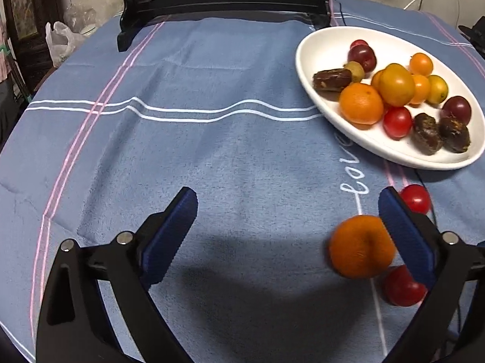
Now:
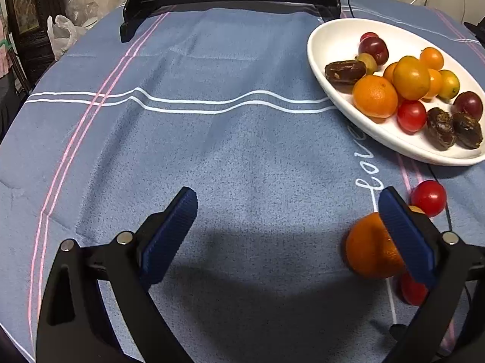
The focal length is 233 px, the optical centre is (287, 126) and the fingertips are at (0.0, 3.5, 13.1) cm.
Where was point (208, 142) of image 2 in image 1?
[200, 150]
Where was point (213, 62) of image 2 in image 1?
[206, 71]
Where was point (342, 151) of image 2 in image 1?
[328, 157]
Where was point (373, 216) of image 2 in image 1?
[359, 219]
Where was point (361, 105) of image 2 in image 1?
[347, 112]
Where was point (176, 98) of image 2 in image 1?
[171, 107]
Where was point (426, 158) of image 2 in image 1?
[413, 163]
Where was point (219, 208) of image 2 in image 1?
[210, 211]
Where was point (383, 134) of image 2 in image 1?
[368, 141]
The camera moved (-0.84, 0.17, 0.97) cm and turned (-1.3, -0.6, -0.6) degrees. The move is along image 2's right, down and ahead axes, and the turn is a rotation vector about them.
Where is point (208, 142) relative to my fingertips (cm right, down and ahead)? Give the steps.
Same point in image 1: (200, 150)
Lens distortion: small
With the camera's turn undone = (200, 150) rotated by (1.3, 0.6, 0.6) degrees = (203, 144)
Disparity in x = 203 - 208 = -5 px, too small to triangulate
Depth by eye ≈ 18.1 cm
Right of the camera ≈ -6.4 cm
Down from the camera ≈ 1.3 cm
From the fingertips = (right, down, depth) - fingertips = (-6.4, 1.3, 18.1) - (0.0, 3.5, 13.1) = (-6.4, -2.2, 5.0) cm
If I closed now, would that point be between the fingertips? no
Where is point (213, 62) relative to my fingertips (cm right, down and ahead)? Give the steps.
Same point in image 1: (206, 71)
Lens distortion: small
With the camera's turn undone = (206, 71) rotated by (1.3, 0.6, 0.6) degrees = (209, 65)
Disparity in x = 209 - 213 = -4 px, too small to triangulate
Depth by eye ≈ 25.5 cm
Right of the camera ≈ -8.7 cm
Down from the camera ≈ -7.6 cm
From the fingertips = (right, down, depth) - fingertips = (-8.7, -7.6, 25.5) - (0.0, 3.5, 13.1) = (-8.7, -11.1, 12.4) cm
If I closed now, would that point be between the fingertips? no
